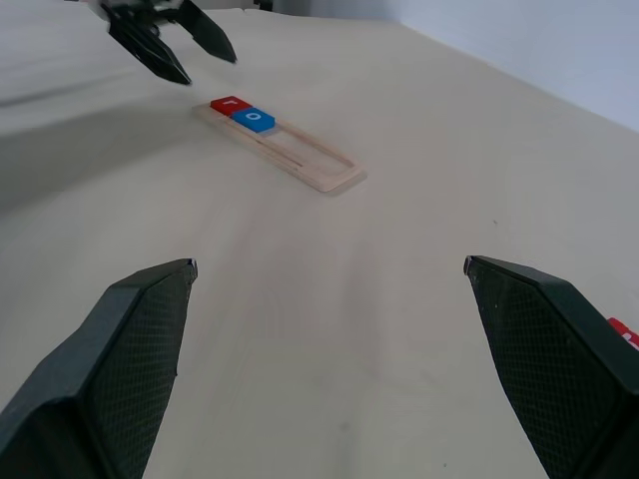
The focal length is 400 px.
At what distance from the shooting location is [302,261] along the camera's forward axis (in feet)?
0.804

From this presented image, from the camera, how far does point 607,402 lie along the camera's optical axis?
2.24 inches

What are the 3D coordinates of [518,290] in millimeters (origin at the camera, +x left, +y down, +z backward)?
(-41, 10, -79)

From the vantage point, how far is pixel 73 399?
0.177 feet

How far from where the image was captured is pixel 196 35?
14.29 inches

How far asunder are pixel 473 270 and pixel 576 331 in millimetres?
39

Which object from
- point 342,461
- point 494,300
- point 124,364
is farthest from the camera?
point 342,461

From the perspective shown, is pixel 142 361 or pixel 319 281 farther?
pixel 319 281

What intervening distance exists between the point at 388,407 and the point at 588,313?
0.134 meters

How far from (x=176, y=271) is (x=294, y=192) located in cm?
21.9

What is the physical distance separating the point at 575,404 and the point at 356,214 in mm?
237

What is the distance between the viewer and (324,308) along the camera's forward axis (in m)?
0.220

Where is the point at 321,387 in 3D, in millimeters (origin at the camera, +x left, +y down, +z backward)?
(-4, 70, -186)

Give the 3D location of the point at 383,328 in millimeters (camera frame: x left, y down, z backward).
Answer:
(-38, 49, -215)

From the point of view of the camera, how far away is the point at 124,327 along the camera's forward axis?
0.065 m

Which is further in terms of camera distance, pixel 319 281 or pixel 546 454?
pixel 319 281

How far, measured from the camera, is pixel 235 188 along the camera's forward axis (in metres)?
0.299

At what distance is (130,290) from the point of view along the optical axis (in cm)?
7.3

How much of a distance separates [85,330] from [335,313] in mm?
165

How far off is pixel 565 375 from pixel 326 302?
0.534 ft

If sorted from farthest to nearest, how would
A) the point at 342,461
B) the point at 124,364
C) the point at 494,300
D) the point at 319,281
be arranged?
the point at 319,281 → the point at 342,461 → the point at 494,300 → the point at 124,364

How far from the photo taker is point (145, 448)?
71mm

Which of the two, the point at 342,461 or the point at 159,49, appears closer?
the point at 342,461
